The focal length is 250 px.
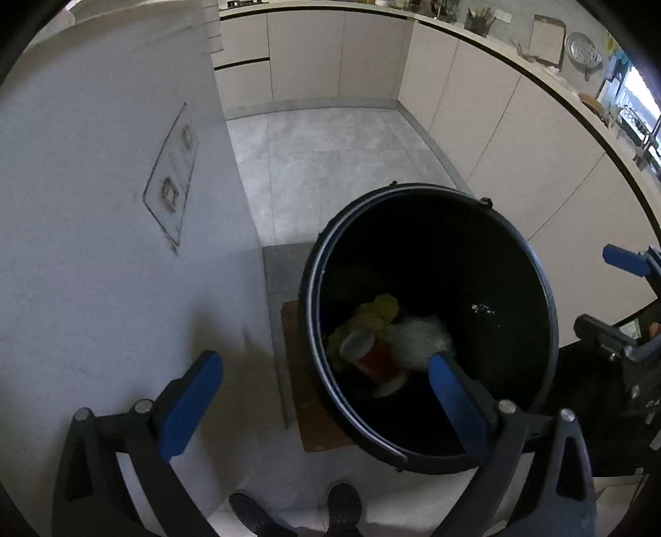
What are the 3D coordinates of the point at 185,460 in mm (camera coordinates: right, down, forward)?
(-112, 145, 146)

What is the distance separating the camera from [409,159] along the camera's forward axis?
1.198 m

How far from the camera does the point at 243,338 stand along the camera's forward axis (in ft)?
1.489

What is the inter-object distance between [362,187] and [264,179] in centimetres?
46.3

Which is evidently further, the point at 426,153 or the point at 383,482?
the point at 426,153

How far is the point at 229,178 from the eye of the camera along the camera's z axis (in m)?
0.498

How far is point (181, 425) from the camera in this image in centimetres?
6.6

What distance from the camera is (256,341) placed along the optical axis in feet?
1.857

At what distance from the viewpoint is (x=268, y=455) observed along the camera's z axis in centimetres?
65.1

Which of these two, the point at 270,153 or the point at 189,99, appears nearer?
the point at 189,99

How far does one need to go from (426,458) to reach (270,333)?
2.424 feet

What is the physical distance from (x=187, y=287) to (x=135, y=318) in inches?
4.31

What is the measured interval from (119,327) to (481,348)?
33.4 cm

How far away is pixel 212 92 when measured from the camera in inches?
13.63

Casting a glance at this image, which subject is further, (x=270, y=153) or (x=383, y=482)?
(x=270, y=153)

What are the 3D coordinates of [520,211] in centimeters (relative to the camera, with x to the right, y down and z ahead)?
(76.8, -27.6, 73.4)

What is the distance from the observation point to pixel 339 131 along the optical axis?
1.281 m

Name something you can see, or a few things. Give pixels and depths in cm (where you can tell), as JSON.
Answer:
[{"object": "socket plate", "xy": [169, 177], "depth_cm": 20.7}, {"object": "red paper cup", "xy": [372, 359]}, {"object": "black round bin", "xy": [313, 289], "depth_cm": 16.4}, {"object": "brown mat", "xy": [301, 413], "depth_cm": 34.4}]
